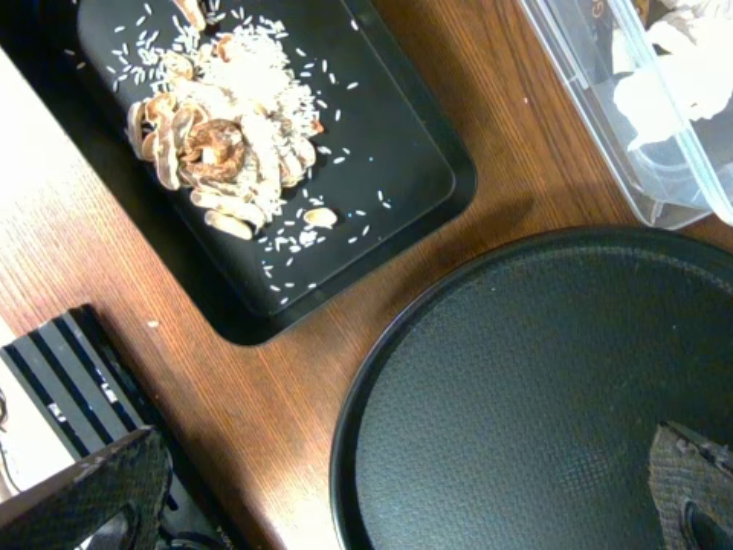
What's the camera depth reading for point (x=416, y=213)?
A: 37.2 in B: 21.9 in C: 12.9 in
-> C
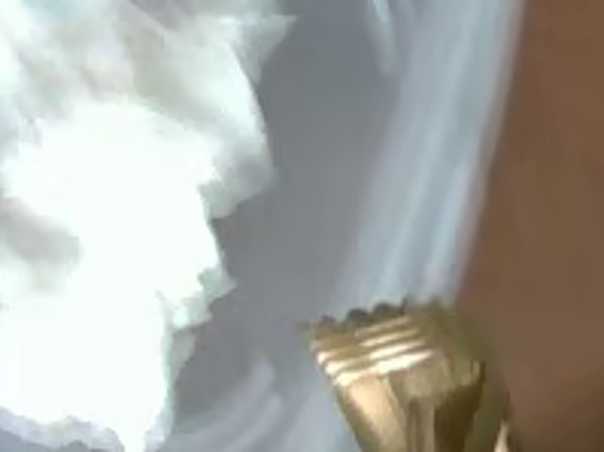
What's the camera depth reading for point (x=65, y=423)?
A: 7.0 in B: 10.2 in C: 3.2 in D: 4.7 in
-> B
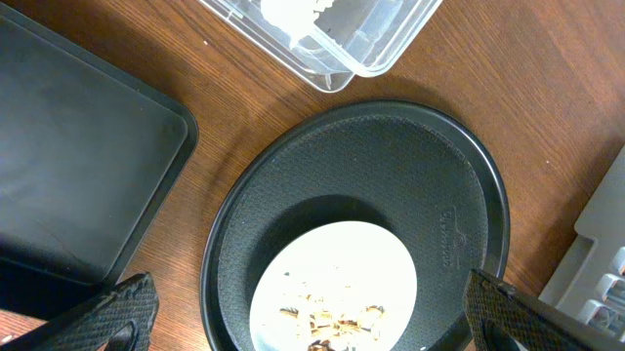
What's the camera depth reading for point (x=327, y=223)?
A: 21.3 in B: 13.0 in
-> B
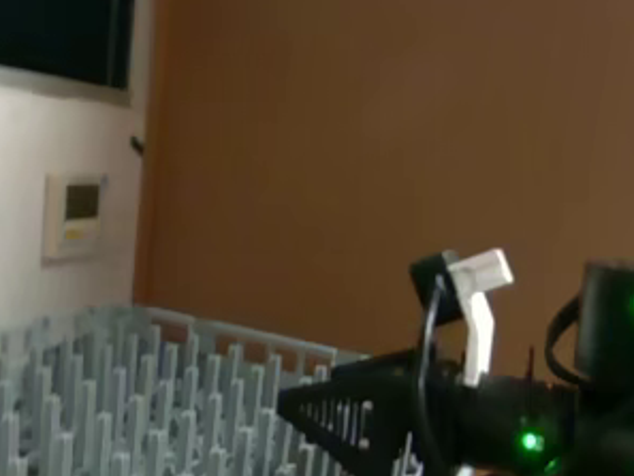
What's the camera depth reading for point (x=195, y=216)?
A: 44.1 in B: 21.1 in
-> A
